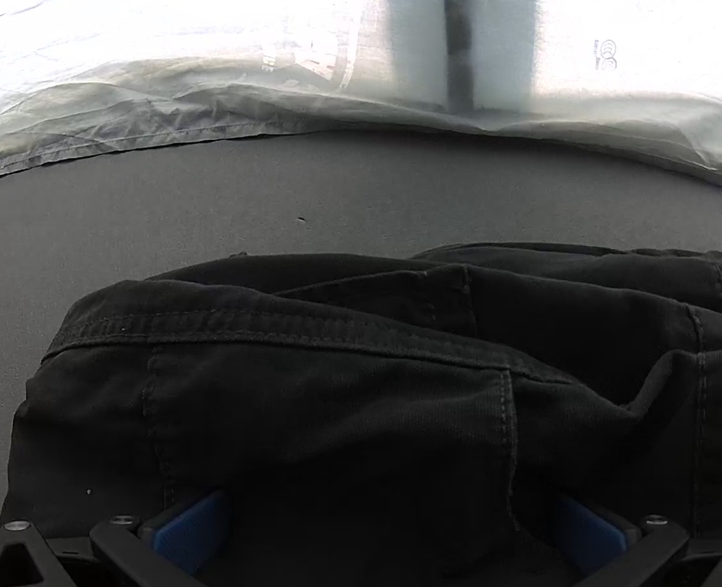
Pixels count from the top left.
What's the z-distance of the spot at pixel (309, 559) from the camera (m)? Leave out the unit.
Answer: 0.12
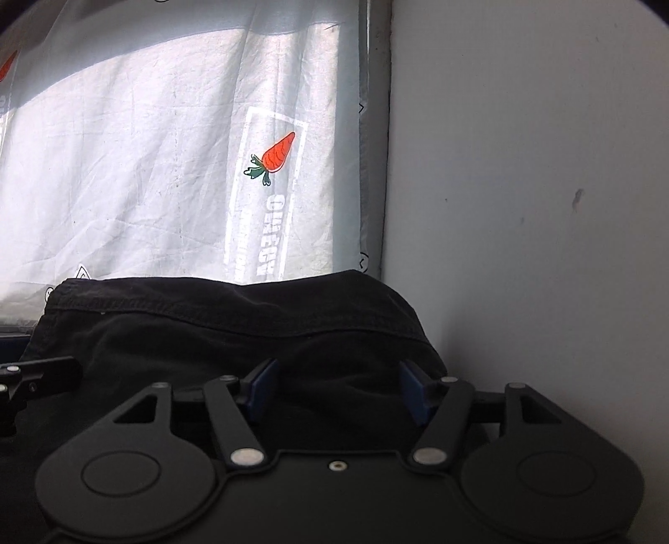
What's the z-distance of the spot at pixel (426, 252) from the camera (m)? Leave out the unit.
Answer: 0.23
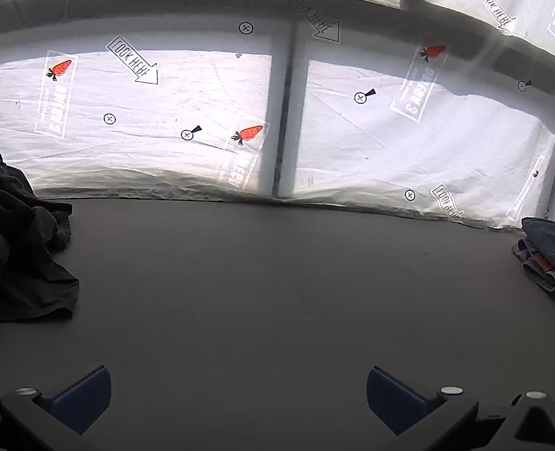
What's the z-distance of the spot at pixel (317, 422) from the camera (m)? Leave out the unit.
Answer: 0.40
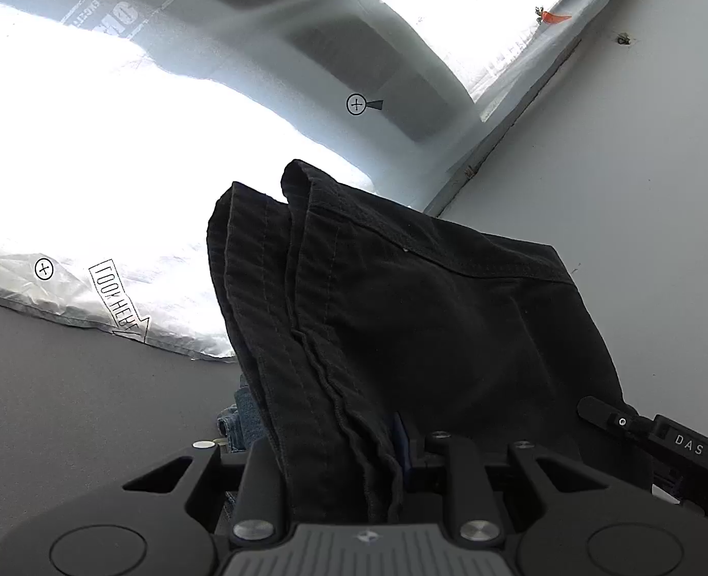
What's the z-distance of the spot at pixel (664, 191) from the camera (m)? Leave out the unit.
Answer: 0.37
